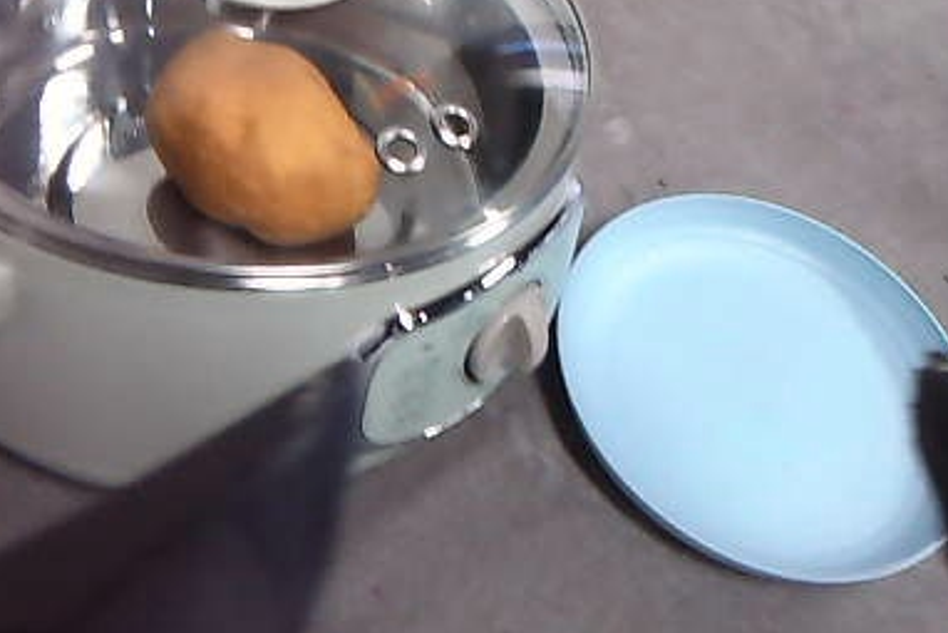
Q1. camera to the plate at (785, 289) distance pls
Report lengths in centimetres. Use a full sentence.
A1. The camera is separated from the plate at (785, 289) by 55.2 centimeters.

Q2. Which way is the orange-brown potato at (264, 140) from the gripper, left or right? Use a full sentence.
A2. From the hand's current position, the orange-brown potato at (264, 140) is to the left.

Q3. How far should the hand move laterally to line up with the steamer at (80, 363) (centimetres)? Use a full sentence.
A3. Laterally, the steamer at (80, 363) lies away from the gripper tips by 16.3 centimeters left.

Q4. How much approach distance remains between the fingertips and the orange-brown potato at (264, 140) (centimetres)? Use a full sentence.
A4. Along the gripper's pointing direction, the orange-brown potato at (264, 140) lies ahead of the fingertips by 25.4 centimeters.

Q5. Which way is the plate at (785, 289) from the gripper, left or right? Use a full sentence.
A5. For alignment with the plate at (785, 289), the direction of travel is right.

